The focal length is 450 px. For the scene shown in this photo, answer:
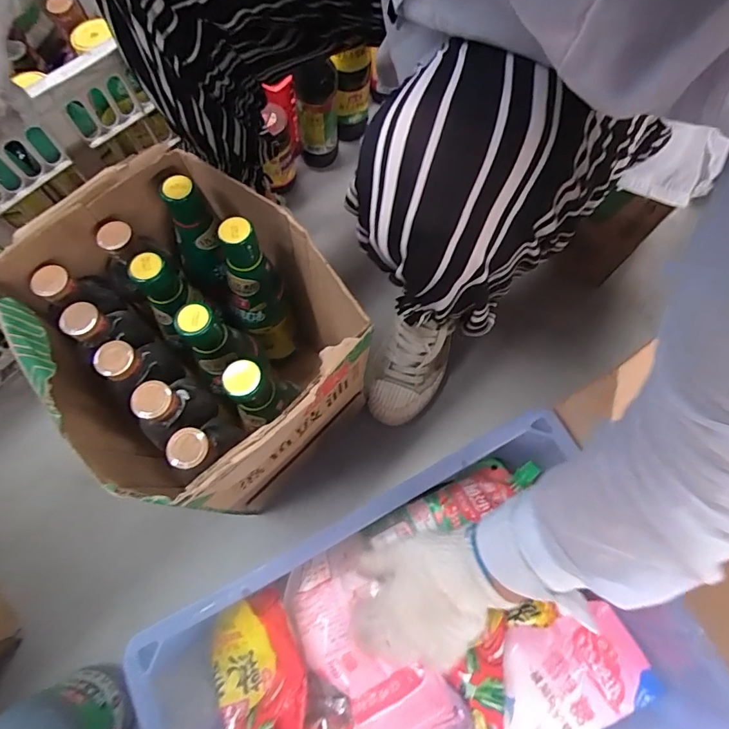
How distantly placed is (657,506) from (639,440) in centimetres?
3.3

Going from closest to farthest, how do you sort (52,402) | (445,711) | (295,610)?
(52,402), (445,711), (295,610)

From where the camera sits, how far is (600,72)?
15.0 cm

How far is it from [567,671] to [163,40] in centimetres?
69.0

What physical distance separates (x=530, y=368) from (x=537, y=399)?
1.69 inches

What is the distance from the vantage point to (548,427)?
0.445 m

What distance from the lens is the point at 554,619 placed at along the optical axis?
48.2 cm

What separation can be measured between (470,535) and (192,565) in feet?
1.173

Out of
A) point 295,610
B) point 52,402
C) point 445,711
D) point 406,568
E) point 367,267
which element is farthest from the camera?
point 367,267

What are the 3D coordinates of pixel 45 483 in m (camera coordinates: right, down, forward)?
(-0.419, 0.155, 0.598)

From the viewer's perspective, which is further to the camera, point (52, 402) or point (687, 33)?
point (52, 402)

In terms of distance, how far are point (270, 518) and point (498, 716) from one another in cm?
31.2

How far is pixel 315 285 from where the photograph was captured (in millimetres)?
475

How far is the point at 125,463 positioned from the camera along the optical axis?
40.1 centimetres

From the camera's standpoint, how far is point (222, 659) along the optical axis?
0.457m

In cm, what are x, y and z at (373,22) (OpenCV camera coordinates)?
(0.9, -31.5, 39.9)

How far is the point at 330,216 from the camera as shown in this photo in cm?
70.4

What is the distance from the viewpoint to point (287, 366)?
615mm

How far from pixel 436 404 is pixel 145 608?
426 mm

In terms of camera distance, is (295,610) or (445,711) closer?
(445,711)

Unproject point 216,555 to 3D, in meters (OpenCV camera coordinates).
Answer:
(-0.180, 0.230, 0.563)

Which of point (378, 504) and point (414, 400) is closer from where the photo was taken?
point (378, 504)

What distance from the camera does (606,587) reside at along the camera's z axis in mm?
281
